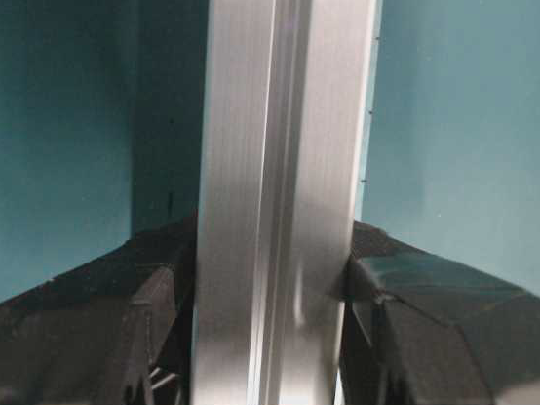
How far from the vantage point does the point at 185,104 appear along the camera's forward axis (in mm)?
165

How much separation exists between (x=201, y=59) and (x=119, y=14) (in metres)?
0.02

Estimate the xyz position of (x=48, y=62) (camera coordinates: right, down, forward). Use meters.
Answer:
(-0.058, -0.036, 0.161)

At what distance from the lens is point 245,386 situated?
0.399 feet

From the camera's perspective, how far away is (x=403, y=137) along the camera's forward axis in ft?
0.56

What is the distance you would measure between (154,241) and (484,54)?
10.2 centimetres

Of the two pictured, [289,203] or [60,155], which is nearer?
[289,203]

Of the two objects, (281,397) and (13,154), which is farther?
(13,154)

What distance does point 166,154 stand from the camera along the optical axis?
0.17 meters

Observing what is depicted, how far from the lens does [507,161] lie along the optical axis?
6.79 inches

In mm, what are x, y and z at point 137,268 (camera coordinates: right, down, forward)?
(-21, 11, 100)

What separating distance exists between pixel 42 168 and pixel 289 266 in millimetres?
86

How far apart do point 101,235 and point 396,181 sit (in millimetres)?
84

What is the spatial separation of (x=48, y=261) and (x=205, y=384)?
7.6cm

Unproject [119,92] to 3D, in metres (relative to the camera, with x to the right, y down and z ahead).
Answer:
(-0.040, -0.029, 0.164)

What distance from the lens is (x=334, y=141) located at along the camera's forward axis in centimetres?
11.2

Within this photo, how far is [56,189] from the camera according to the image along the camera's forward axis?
17.0cm

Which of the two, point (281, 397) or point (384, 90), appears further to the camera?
point (384, 90)

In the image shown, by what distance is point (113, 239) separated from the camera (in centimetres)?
17.4

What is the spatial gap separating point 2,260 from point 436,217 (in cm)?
12.3

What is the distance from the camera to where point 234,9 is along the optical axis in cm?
10.8
